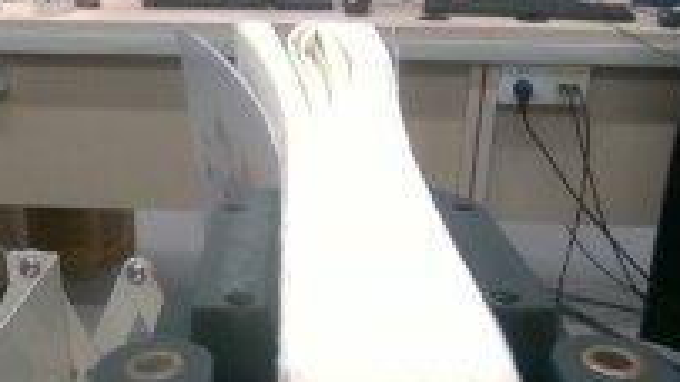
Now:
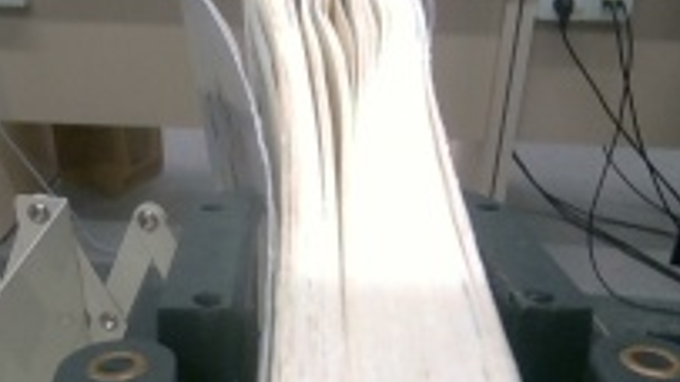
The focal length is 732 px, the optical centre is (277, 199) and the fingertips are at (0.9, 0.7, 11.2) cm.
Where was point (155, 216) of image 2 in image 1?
[143, 269]
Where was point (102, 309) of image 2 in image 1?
[88, 364]
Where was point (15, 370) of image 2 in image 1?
out of view
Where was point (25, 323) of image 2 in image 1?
[11, 380]
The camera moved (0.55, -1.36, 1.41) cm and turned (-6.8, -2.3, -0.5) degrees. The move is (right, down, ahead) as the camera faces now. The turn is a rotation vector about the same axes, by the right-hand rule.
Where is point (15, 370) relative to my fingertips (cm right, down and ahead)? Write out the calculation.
In image 1: out of view, so can't triangulate
Estimated depth ≈ 27.0 cm
Right of the camera = (x − centre x) × depth ÷ focal length = (15 − 277) × 27.0 ÷ 732 = -9.7 cm
Down from the camera = (y − centre y) × depth ÷ focal length = (370 − 199) × 27.0 ÷ 732 = 6.3 cm
Offset = (right, down, depth) − fingertips = (-9.7, 6.3, 27.0) − (0.9, 0.7, 11.2) = (-10.6, 5.6, 15.8) cm
Between the fingers? no
